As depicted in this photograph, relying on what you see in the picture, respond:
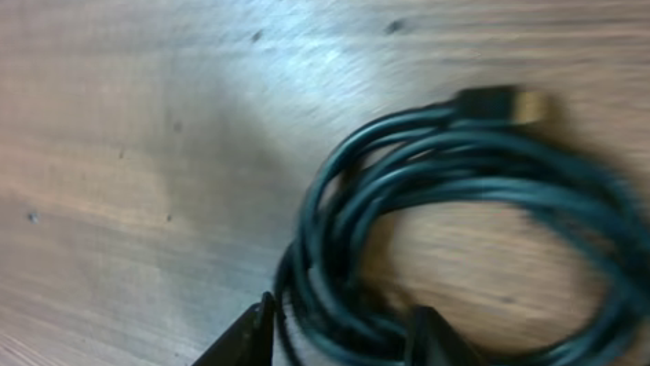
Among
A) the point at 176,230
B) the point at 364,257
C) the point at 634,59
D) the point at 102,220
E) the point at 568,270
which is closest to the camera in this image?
the point at 634,59

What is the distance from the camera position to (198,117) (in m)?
0.22

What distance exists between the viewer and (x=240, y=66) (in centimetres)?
20.4

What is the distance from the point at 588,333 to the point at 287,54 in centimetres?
15.6

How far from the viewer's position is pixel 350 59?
0.578ft

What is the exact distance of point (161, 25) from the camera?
0.22 m

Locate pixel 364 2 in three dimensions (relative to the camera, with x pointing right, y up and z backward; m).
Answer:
(0.015, 0.070, -0.168)

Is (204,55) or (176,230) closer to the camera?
(204,55)

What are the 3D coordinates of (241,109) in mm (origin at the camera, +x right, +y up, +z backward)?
(-38, 34, -208)

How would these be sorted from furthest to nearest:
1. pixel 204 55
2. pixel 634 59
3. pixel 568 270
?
pixel 204 55
pixel 568 270
pixel 634 59

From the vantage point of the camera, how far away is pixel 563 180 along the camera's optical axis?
13.8 cm

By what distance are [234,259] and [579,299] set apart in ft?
0.51

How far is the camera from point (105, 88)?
25.3 centimetres

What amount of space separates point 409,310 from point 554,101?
9.9 centimetres

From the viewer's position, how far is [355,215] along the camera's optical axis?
0.17m

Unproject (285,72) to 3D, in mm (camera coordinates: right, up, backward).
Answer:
(-17, 48, -192)

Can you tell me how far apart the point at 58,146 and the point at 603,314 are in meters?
0.30

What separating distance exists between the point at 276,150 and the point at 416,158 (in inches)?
2.80

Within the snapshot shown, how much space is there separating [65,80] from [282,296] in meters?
0.19

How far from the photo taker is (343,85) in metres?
0.18

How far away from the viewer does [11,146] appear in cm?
31.3

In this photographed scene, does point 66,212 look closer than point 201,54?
No

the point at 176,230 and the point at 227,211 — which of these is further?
the point at 176,230
